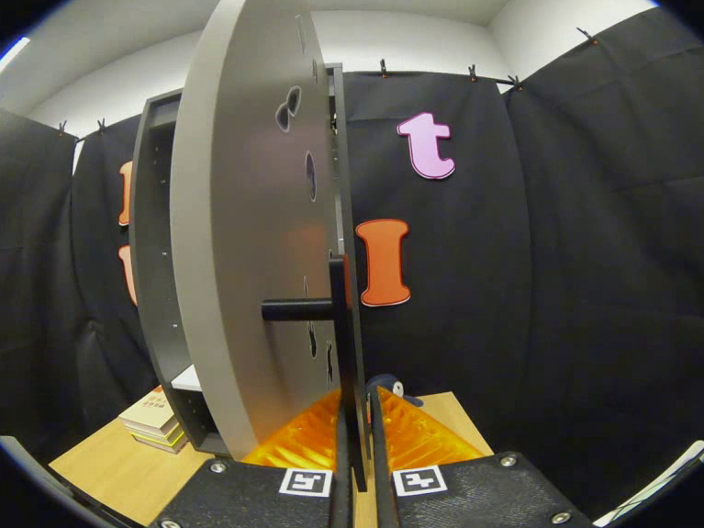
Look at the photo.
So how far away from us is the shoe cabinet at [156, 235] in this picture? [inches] 18.1 in
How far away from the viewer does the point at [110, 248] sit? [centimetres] 92.1 cm
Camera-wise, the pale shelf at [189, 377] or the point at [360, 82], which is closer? The pale shelf at [189, 377]
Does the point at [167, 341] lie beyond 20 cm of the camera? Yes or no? Yes
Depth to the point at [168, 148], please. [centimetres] 47.6 cm
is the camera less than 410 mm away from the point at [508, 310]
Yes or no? No
